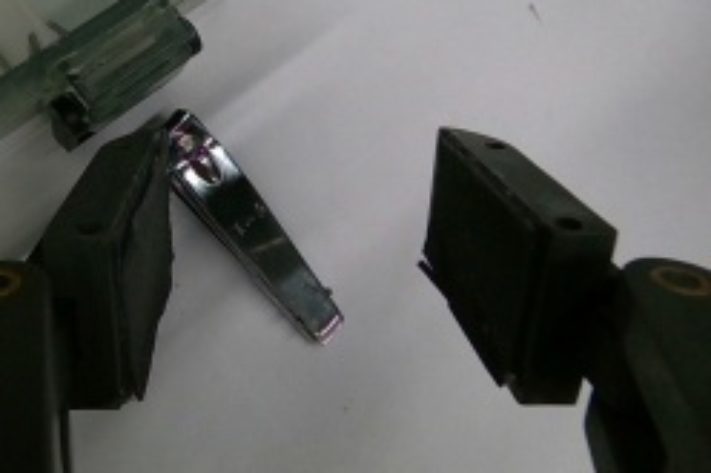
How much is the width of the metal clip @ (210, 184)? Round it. 1 cm
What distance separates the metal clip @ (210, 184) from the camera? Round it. 12 cm
